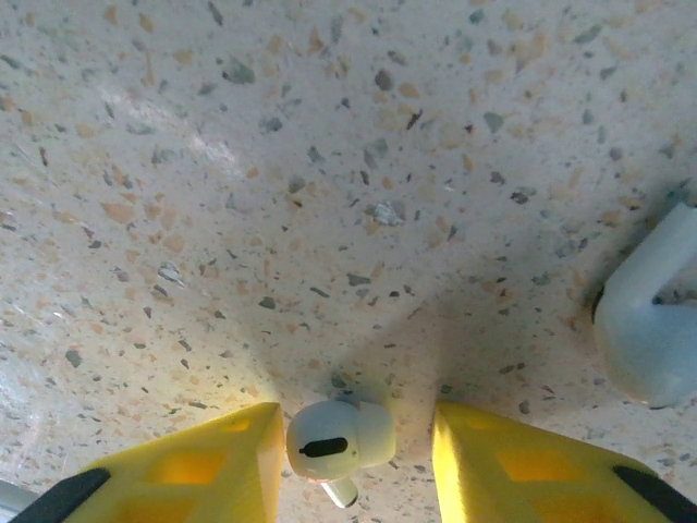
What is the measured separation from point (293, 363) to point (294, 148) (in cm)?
4.4

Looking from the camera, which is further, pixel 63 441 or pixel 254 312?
pixel 63 441

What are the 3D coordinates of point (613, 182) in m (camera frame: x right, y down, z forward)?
(0.039, -0.012, 0.063)

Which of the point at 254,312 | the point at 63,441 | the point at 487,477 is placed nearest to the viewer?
the point at 487,477

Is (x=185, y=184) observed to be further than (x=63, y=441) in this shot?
No

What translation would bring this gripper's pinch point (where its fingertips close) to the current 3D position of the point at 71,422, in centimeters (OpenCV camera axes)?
(-7.0, 0.4, 1.1)

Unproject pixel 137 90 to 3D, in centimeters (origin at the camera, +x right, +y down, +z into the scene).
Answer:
(-3.1, -2.6, 6.2)

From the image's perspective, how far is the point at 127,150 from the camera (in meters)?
0.067

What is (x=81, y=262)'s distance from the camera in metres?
0.079

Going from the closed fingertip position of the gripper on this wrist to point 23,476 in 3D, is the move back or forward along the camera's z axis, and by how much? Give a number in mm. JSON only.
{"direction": "forward", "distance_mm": 26}

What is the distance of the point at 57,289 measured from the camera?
8.3 centimetres

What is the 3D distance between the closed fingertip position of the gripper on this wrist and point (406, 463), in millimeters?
18

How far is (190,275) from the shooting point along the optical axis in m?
0.078

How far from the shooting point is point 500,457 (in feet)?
0.224

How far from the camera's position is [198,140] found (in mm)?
65

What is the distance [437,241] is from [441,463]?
0.151ft

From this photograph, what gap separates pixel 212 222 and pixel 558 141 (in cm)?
5.5

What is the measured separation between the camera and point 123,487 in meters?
0.059

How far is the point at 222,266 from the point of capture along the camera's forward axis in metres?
0.077

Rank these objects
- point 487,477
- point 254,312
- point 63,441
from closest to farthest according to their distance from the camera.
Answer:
point 487,477
point 254,312
point 63,441

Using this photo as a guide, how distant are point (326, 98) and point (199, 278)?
4.0 cm

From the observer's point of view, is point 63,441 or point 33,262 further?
point 63,441

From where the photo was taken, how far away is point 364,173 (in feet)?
0.216

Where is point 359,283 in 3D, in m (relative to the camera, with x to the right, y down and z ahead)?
(0.002, 0.003, 0.076)

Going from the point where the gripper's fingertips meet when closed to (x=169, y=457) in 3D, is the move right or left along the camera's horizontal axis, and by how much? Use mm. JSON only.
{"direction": "left", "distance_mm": 31}
